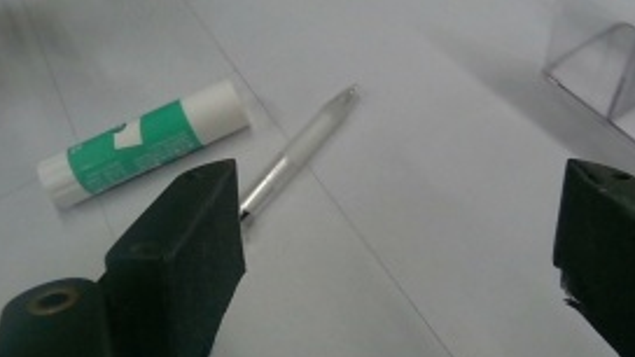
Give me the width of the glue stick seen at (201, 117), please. 22 mm
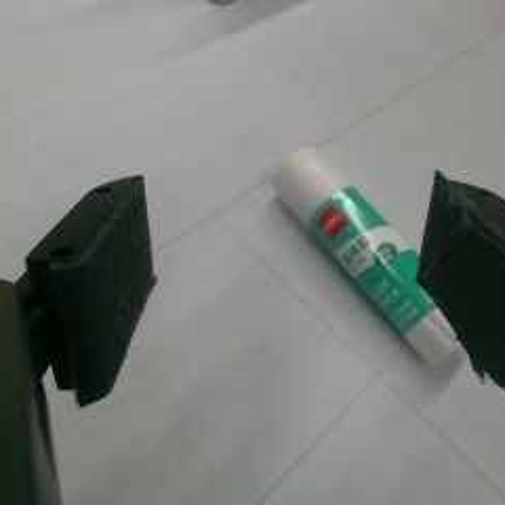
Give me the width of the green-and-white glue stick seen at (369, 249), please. 23 mm
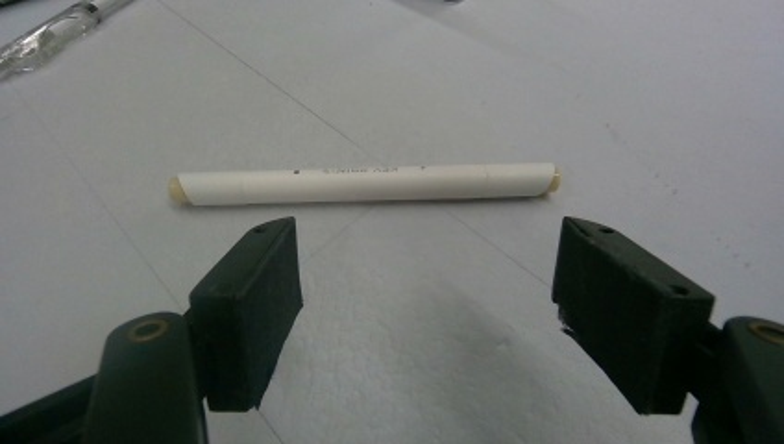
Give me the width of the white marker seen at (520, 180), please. 12 mm
